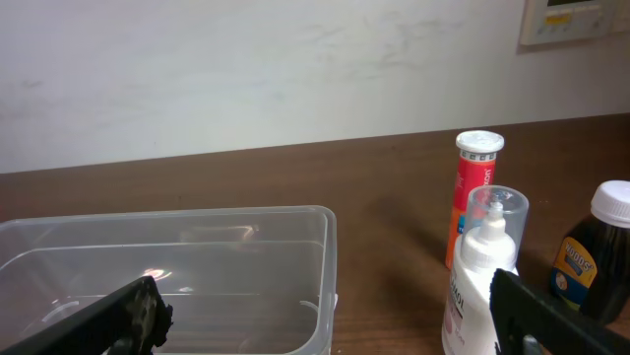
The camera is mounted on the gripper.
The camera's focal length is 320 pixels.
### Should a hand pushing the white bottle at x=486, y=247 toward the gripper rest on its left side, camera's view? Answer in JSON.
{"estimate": "no"}

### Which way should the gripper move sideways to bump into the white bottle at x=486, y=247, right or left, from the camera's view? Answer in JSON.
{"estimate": "right"}

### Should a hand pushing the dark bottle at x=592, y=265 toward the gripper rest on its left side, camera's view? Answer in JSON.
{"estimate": "no"}

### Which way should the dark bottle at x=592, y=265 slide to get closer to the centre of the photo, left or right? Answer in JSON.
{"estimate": "left"}

